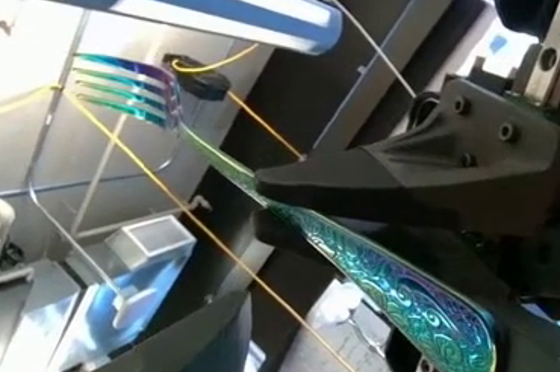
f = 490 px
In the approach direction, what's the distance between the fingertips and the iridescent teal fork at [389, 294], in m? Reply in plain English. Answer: Looks like 0.005 metres.
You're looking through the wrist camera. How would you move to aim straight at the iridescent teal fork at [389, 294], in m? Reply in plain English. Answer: 0.007 metres right and 0.003 metres up in the tool frame.
